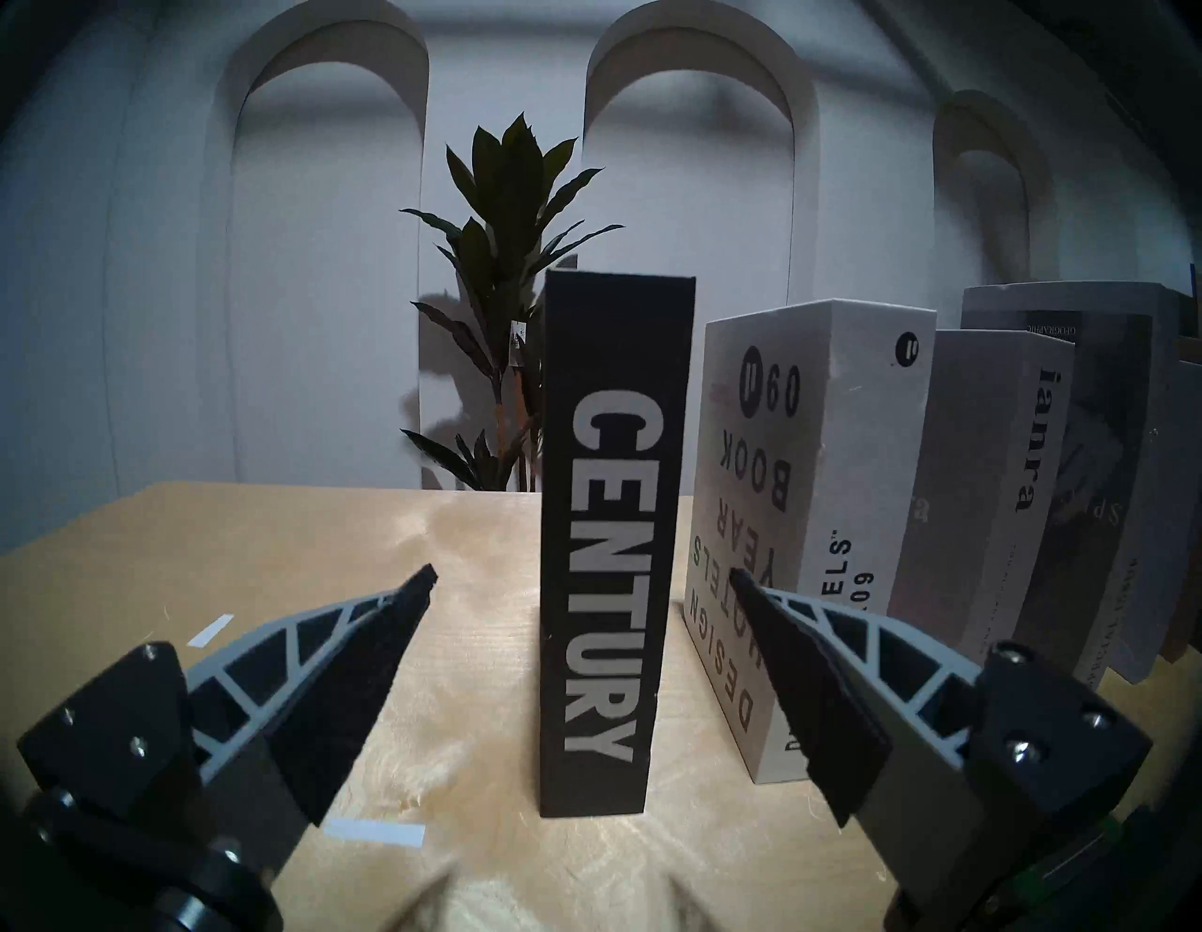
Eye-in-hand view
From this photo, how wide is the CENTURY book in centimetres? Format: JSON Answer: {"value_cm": 4.6}
